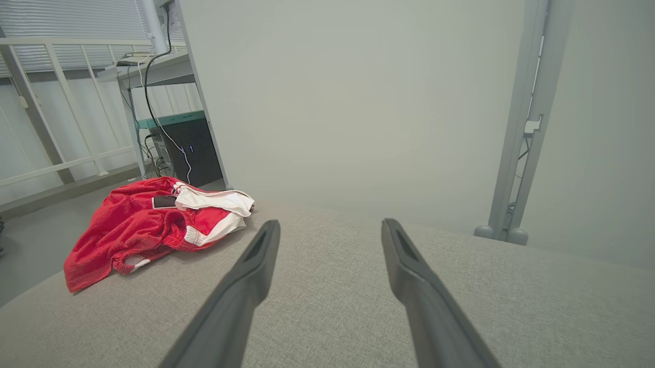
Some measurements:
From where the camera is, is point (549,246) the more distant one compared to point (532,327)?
yes
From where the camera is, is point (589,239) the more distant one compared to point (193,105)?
no
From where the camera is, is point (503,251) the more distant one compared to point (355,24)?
no
